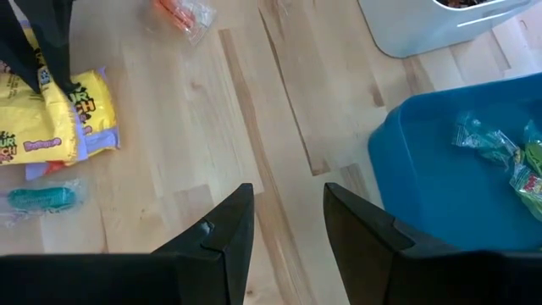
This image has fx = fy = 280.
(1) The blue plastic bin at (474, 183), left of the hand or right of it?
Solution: Looks like right.
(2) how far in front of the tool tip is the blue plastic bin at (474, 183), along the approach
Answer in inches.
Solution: About 5.0 inches.
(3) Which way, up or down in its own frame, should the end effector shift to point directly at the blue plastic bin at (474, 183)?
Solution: Shift down.
